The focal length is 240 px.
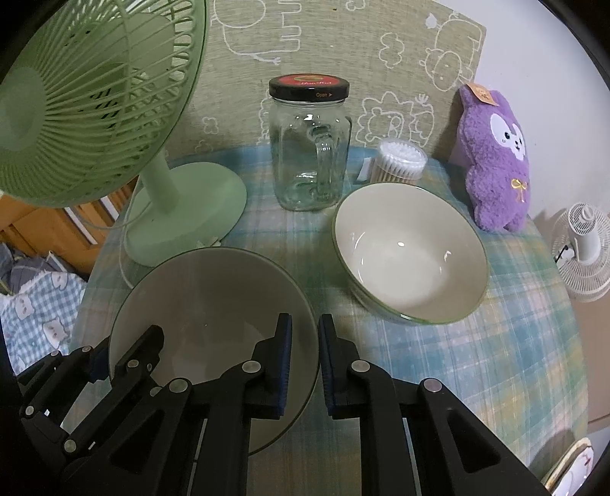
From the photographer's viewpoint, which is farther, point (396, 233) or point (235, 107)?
point (235, 107)

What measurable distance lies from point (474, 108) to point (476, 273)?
24.3 centimetres

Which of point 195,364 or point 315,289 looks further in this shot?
point 315,289

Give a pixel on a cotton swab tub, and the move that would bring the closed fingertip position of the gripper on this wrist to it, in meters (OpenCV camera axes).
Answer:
(402, 164), offset (0.098, -0.133, 0.077)

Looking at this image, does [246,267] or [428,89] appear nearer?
[246,267]

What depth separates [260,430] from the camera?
0.094 m

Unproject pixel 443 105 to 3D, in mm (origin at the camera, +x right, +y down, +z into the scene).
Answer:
(212, -236, 251)

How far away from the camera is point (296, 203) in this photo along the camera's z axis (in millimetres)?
246

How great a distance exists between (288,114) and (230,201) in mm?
121

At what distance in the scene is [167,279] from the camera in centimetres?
13.6

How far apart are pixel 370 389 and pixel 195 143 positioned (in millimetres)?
380

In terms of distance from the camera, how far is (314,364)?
101 mm

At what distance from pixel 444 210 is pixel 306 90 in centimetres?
15.1

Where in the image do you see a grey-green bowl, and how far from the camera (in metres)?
(210, 294), 0.149 metres

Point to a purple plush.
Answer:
(496, 160)

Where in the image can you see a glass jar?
[309, 153]

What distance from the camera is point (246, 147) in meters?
0.320

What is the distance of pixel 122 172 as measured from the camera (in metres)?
0.118

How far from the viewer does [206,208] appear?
0.235m

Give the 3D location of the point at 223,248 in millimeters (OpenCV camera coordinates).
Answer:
(-48, -8, 137)

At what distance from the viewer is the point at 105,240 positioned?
0.237 m
